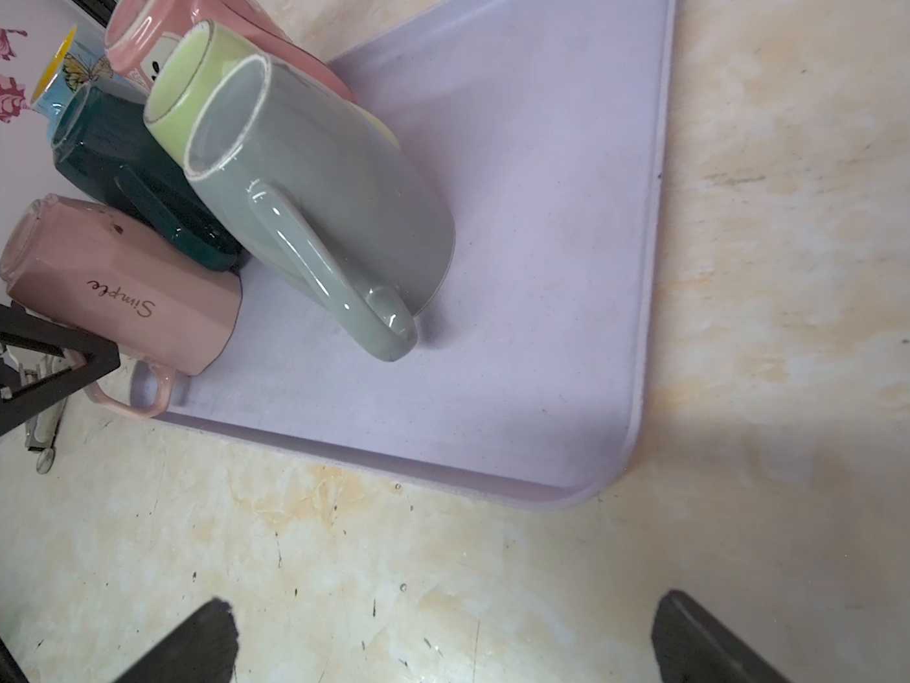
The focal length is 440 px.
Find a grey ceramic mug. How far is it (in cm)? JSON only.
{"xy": [307, 185], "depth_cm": 16.2}
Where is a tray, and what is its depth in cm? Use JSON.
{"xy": [519, 92], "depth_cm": 23.3}
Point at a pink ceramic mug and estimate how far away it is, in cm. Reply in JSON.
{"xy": [147, 36], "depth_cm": 23.4}
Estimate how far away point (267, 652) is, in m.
0.22
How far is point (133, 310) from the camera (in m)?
0.27
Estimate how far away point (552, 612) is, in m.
0.15
